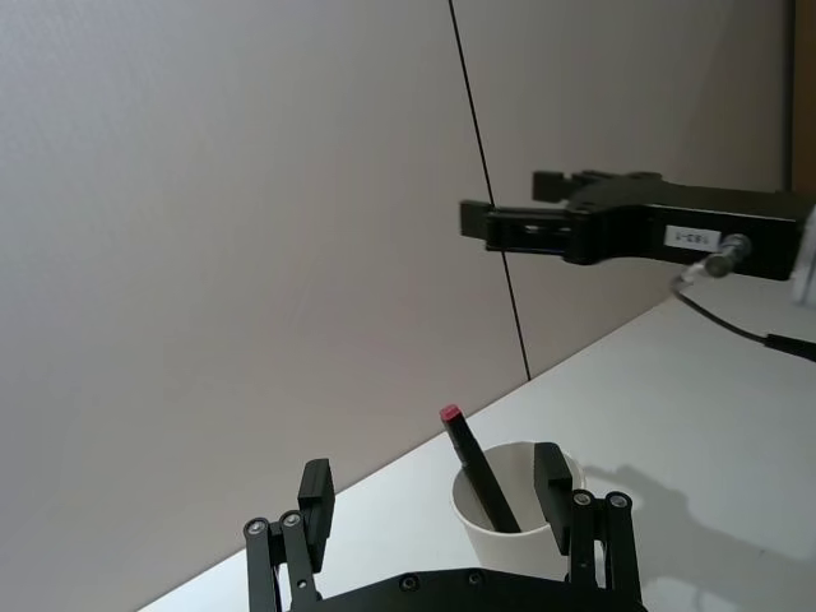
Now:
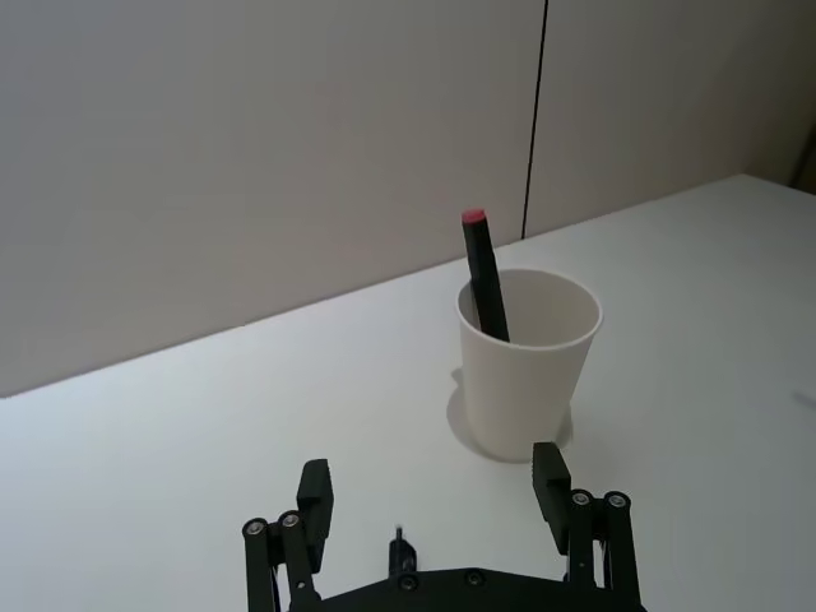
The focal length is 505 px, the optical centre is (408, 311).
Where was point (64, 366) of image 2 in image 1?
[133, 592]
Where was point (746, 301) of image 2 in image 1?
[750, 405]
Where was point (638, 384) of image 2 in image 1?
[652, 518]
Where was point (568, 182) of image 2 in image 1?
[557, 321]
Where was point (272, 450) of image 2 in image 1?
out of view
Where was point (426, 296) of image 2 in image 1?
[444, 460]
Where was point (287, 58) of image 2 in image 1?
[284, 297]
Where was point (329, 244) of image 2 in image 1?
[349, 430]
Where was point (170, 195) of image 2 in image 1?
[206, 425]
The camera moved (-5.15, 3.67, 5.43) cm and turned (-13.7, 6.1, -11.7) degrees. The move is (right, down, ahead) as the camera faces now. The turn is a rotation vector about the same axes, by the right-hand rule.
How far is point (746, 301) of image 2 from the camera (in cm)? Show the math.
Match in image 1: (750, 405)
Lens distortion: small
Corrected for the turn = (750, 405) rotated by (13.7, -6.1, 11.7) degrees = (657, 338)
Disparity in x = 657 - 746 = -89 px
Pixels from centre = 657 - 408 = 249 px
Depth = (focal length * move right - pixels from centre * move ahead) / disparity = (505 * (-5.15) - 249 * 5.43) / (-89) = (-2600.75 - 1352.07) / (-89) = -3952.82 / (-89) = 44.4 cm
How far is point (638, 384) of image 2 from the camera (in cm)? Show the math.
Match in image 1: (652, 518)
Lens distortion: small
Corrected for the turn = (652, 518) rotated by (13.7, -6.1, 11.7) degrees = (545, 417)
Disparity in x = 545 - 638 = -93 px
Pixels from centre = 545 - 408 = 137 px
Depth = (focal length * move right - pixels from centre * move ahead) / disparity = (505 * (-5.15) - 137 * 5.43) / (-93) = (-2600.75 - 743.91) / (-93) = -3344.66 / (-93) = 36.0 cm
